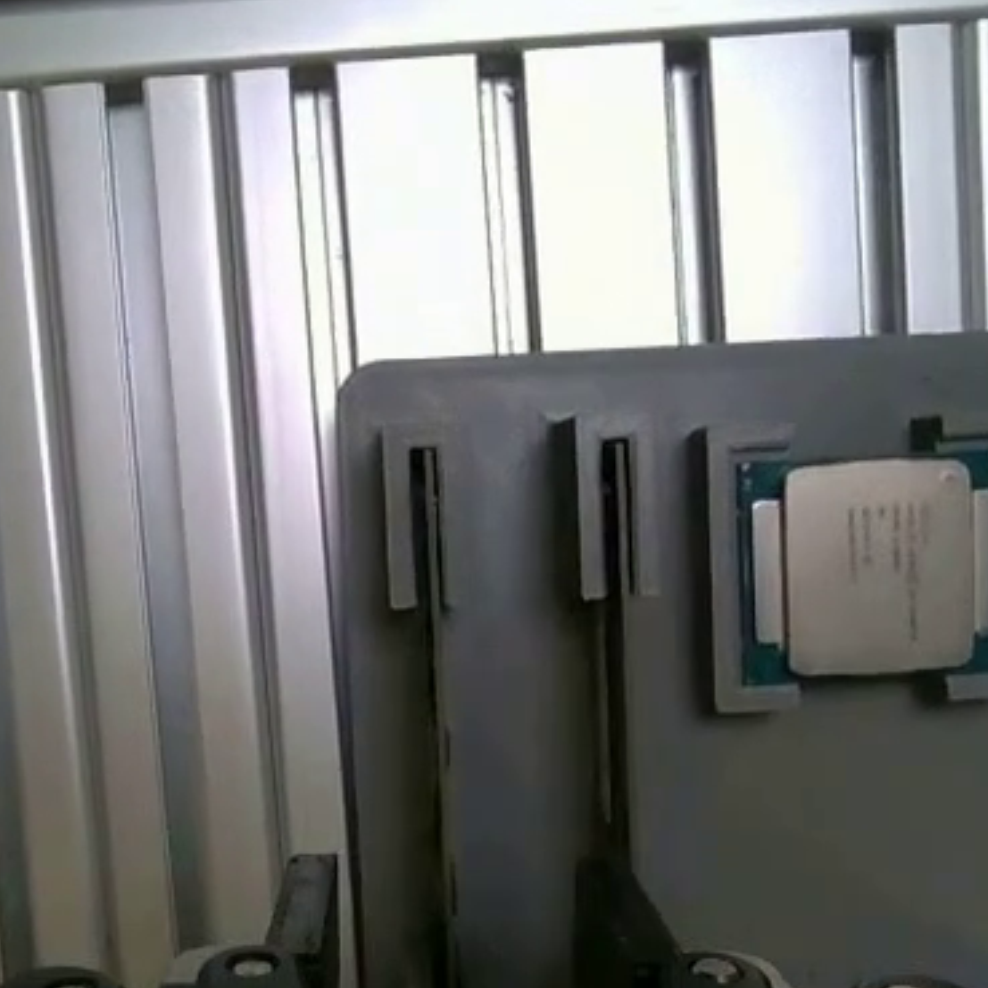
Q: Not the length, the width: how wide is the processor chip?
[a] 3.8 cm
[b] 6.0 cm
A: [a] 3.8 cm
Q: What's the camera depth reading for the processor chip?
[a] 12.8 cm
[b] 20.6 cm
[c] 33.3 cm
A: [b] 20.6 cm
